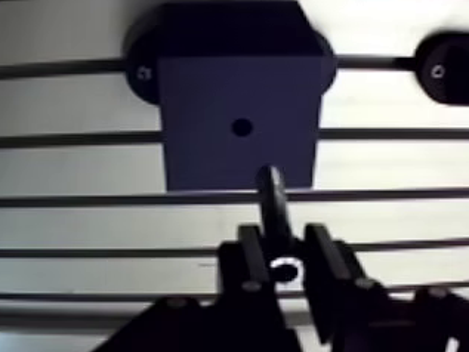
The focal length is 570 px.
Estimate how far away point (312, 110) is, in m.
0.256
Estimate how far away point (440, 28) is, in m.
0.298
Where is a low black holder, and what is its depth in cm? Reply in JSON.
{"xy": [228, 59], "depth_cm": 24.2}
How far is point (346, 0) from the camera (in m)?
0.291
